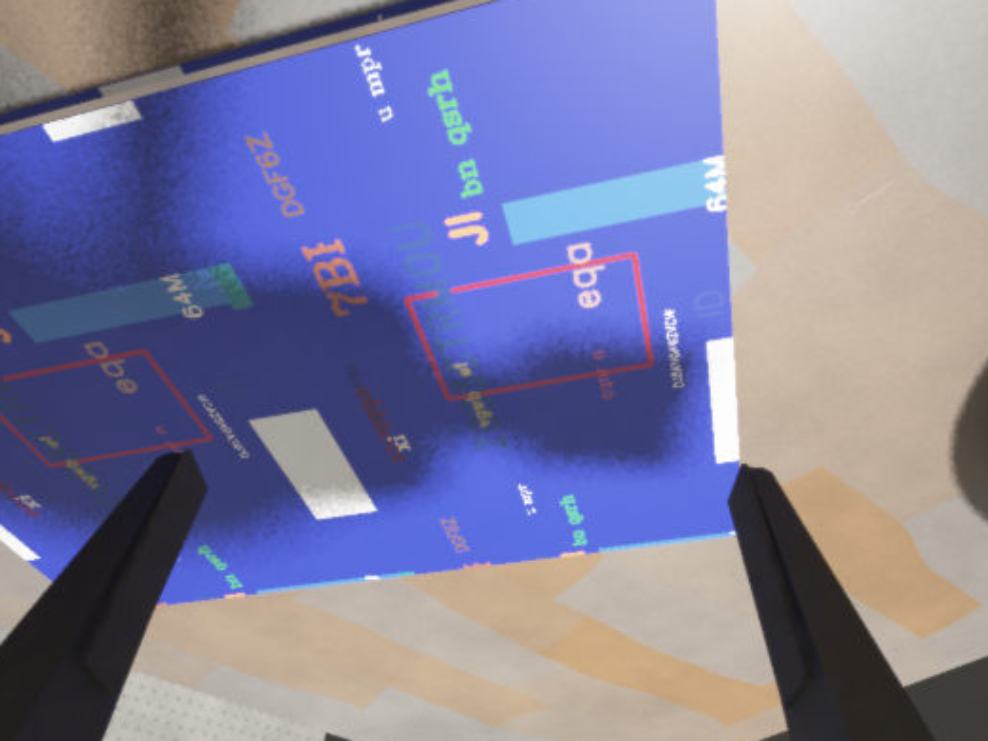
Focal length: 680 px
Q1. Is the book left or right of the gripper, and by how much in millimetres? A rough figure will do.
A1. Left: 21 millimeters.

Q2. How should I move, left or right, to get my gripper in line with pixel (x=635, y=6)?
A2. Right.

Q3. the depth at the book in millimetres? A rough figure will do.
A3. Around 115 millimeters.

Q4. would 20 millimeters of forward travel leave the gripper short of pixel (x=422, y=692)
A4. Yes.

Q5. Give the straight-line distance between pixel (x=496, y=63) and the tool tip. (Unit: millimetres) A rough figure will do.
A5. Around 59 millimeters.

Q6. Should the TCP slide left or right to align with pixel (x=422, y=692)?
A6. Left.

